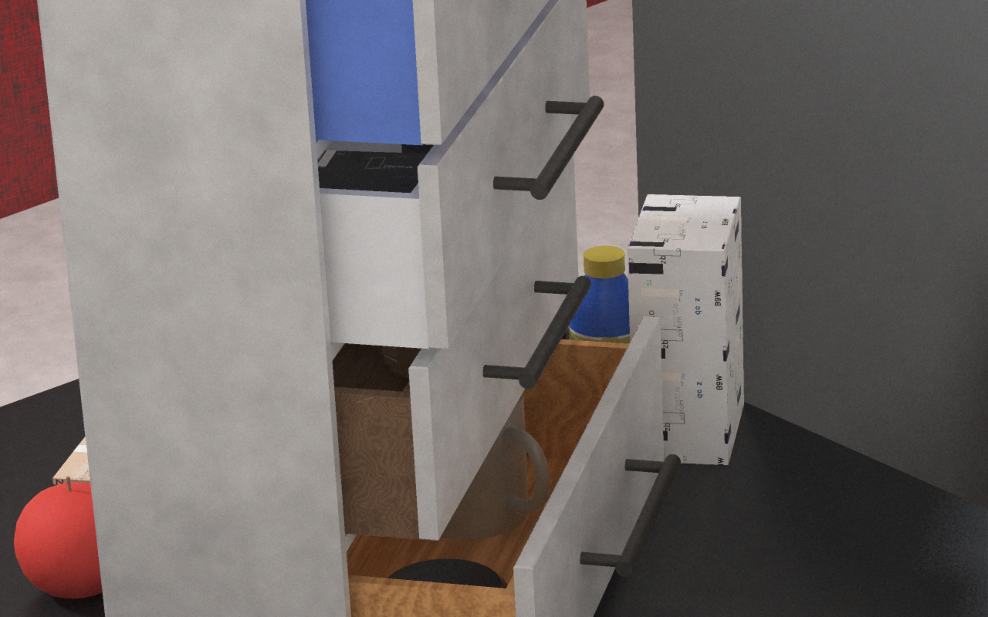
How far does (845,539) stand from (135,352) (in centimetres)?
54.8

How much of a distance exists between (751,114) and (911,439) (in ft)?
0.99

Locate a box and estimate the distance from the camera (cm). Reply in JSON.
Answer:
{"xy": [693, 318], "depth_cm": 219.9}

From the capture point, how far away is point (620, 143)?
16.881ft

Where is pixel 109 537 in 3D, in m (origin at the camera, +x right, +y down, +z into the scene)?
(-0.234, 0.140, 1.910)

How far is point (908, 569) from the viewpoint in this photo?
209.1 cm

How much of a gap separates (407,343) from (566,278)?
0.35 metres

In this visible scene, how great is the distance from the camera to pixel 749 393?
274.4 centimetres

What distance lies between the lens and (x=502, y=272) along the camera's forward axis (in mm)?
1978

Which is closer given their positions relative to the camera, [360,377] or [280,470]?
[280,470]

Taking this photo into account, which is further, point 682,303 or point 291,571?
point 682,303

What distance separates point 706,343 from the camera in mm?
2206

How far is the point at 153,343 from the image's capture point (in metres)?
1.84

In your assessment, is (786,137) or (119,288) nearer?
(119,288)

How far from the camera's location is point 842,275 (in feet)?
8.54

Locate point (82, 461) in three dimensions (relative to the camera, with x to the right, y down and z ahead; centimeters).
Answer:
(-28.7, 10.7, 219.2)

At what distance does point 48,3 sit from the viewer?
1.77 meters

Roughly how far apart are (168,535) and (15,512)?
35.9cm
